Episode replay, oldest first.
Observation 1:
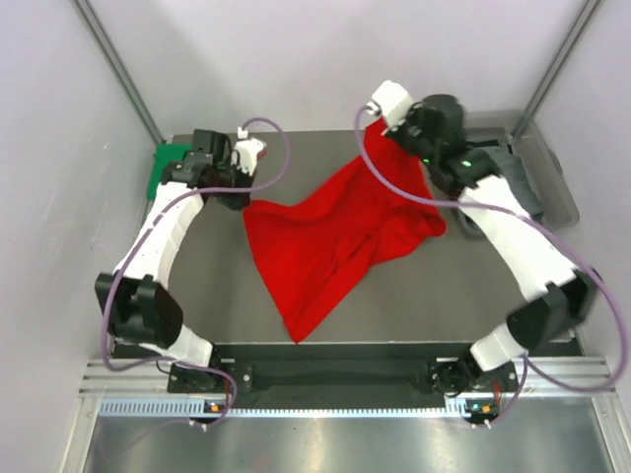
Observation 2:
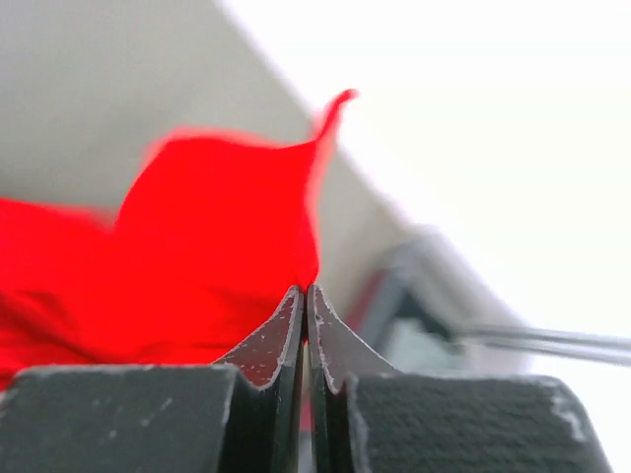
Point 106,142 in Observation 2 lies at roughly 15 inches from the camera.
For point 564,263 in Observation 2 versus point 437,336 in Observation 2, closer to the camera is point 564,263 in Observation 2.
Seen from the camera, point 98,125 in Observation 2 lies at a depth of 15 inches.
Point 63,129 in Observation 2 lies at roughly 14 inches from the camera.
